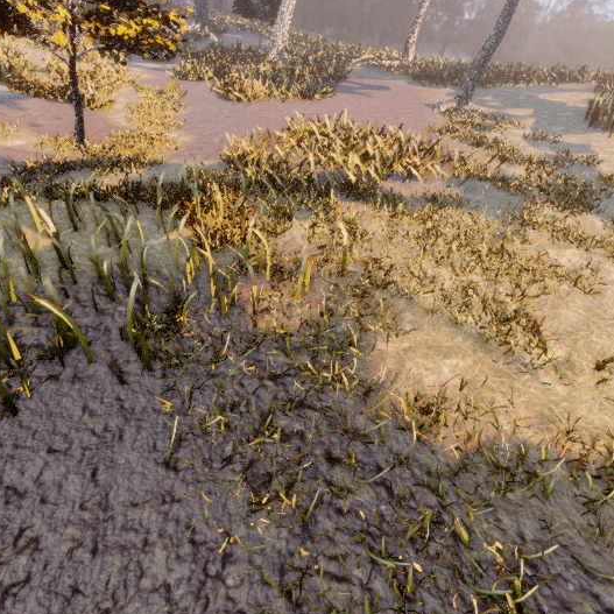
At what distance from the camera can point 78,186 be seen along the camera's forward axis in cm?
827

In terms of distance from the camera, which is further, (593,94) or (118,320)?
(593,94)

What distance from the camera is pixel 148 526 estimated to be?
3447 mm

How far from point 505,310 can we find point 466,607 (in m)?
4.52

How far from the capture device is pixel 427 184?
11.0 meters

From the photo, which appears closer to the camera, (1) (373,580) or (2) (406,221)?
(1) (373,580)

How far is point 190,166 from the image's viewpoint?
10.4m

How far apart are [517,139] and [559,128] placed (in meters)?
3.12

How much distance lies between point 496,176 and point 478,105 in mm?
12492

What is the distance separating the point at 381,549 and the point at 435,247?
6.10 metres

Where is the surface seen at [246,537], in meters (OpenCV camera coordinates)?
(-0.55, 2.08, 3.44)

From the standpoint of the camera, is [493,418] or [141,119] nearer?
[493,418]

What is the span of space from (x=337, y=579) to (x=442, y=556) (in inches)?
35.5

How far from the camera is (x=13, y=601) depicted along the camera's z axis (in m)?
2.96

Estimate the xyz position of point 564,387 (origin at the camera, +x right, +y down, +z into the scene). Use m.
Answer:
(3.46, 1.07, 5.08)

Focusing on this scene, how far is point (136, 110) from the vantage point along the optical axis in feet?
53.5

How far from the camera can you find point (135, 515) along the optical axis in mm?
3505

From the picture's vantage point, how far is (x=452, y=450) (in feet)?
13.9

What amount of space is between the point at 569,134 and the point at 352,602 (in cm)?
1930

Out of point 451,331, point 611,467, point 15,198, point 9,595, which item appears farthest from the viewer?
point 15,198

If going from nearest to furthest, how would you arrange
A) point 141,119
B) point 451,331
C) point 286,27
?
point 451,331
point 141,119
point 286,27

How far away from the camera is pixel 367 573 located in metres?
3.28

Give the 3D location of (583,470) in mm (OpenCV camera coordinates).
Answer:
(2985, 1757, 4115)
